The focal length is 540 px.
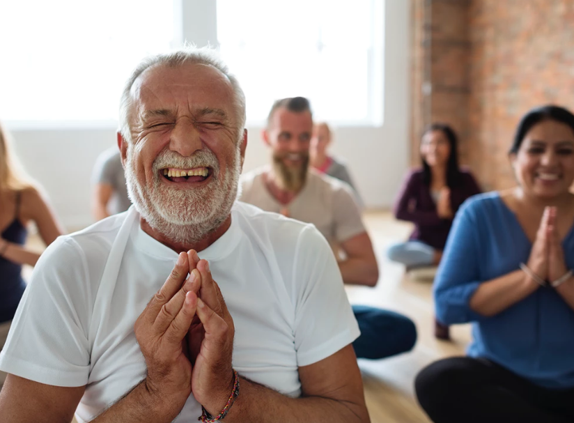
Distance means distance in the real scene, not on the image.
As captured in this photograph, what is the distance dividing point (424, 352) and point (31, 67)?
5931mm

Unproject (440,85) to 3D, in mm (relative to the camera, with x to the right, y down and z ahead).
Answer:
(2213, -1816, 7840)

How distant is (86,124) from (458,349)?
18.3 ft

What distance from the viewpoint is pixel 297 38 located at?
7.77m

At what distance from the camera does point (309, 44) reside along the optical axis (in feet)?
25.7

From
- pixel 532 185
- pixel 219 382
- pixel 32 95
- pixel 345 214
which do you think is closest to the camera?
pixel 219 382

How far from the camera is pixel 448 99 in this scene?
788 centimetres

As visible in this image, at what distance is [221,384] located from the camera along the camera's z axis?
1086 millimetres

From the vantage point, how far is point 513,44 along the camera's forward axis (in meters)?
7.06

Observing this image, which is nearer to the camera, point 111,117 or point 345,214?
point 345,214

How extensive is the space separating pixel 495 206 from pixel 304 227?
98 centimetres

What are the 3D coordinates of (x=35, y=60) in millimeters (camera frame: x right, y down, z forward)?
(-3077, -1852, 6668)

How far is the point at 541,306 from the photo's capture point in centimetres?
190

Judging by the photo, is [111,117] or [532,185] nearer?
[532,185]

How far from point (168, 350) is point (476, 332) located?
138cm

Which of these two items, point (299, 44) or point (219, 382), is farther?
point (299, 44)

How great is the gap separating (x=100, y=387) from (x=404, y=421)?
1.51 m

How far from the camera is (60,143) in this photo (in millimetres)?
6734

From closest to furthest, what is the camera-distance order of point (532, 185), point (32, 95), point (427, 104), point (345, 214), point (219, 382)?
point (219, 382) < point (532, 185) < point (345, 214) < point (32, 95) < point (427, 104)

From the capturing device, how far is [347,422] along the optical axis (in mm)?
1226

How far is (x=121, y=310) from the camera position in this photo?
3.86ft

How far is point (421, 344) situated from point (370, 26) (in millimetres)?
6088

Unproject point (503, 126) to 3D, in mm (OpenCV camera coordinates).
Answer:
(2895, -1138, 7285)
